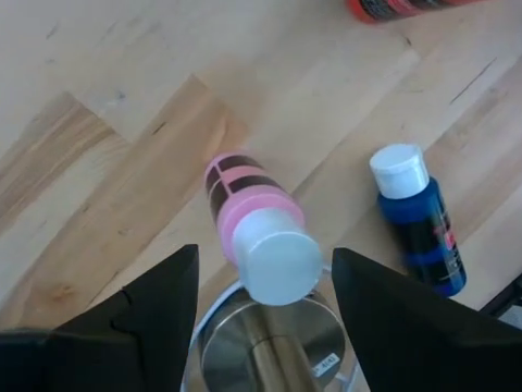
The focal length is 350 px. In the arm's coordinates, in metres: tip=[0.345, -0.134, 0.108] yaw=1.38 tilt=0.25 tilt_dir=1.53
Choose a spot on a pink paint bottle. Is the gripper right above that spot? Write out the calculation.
Pink paint bottle: pixel (253, 212)
Going straight down, the gripper lands at: (267, 260)
Gap right in the picture: about 0.000 m
Gap up in the picture: about 0.009 m
Picture right, in the arm's axes = (cos(yaw), sin(yaw)) = (cos(1.38), sin(1.38)) = (0.190, 0.982)
Picture up, in the arm's axes = (-sin(yaw), cos(yaw)) = (-0.982, 0.190)
Move = gap right * picture right + gap up * picture up = 0.000 * (0.190, 0.982) + 0.009 * (-0.982, 0.190) = (-0.009, 0.002) m
New position = tip + move = (0.345, -0.134) + (-0.009, 0.002) = (0.336, -0.132) m
Distance to move = sqrt((-0.009)^2 + 0.002^2) = 0.009 m
Lined up (within 0.02 m)? 0.009 < 0.02, so yes
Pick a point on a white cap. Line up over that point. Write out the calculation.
White cap: pixel (277, 261)
Going straight down, the gripper lands at: (267, 260)
Gap right in the picture: about 0.003 m
Gap up in the picture: about 0.001 m
Picture right, in the arm's axes = (cos(yaw), sin(yaw)) = (cos(1.38), sin(1.38)) = (0.190, 0.982)
Picture up, in the arm's axes = (-sin(yaw), cos(yaw)) = (-0.982, 0.190)
Move = gap right * picture right + gap up * picture up = 0.003 * (0.190, 0.982) + 0.001 * (-0.982, 0.190) = (0.000, 0.003) m
New position = tip + move = (0.345, -0.134) + (0.000, 0.003) = (0.345, -0.131) m
Distance to move = sqrt(0.000^2 + 0.003^2) = 0.003 m
Already lined up (within 0.02 m)? 0.003 < 0.02, so yes
